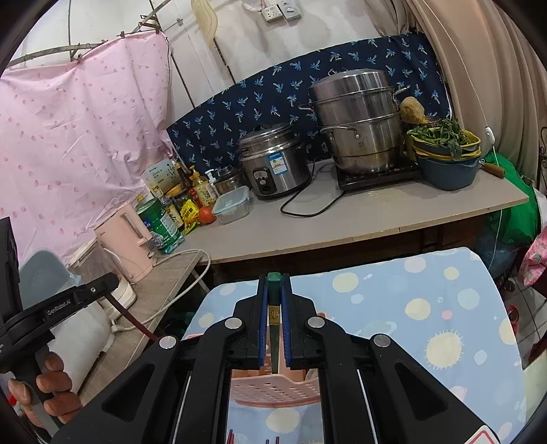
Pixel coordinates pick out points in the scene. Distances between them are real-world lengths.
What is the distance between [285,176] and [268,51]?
0.703 meters

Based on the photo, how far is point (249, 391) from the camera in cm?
20.0

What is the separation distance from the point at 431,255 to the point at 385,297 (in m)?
0.148

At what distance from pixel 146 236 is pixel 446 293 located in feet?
2.690

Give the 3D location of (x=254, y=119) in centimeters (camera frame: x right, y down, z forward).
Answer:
(-9.9, -52.7, 91.7)

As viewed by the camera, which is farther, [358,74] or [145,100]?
[145,100]

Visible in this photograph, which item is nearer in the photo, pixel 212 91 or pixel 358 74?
pixel 358 74

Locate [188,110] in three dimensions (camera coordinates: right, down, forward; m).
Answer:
(-0.508, -0.699, 1.030)

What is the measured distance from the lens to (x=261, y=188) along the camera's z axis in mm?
787

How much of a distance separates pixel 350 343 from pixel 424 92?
1001 millimetres

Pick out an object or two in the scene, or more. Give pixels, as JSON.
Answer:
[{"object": "green chopstick", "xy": [274, 307]}]

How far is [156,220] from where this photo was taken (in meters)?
0.716

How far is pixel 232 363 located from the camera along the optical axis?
6.4 centimetres

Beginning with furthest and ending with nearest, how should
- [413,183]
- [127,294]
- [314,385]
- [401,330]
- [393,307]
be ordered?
[413,183], [127,294], [393,307], [401,330], [314,385]

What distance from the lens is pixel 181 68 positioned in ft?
2.876

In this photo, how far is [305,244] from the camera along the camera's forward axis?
0.515m

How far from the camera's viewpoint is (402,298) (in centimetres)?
31.5

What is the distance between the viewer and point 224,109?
90.7 cm
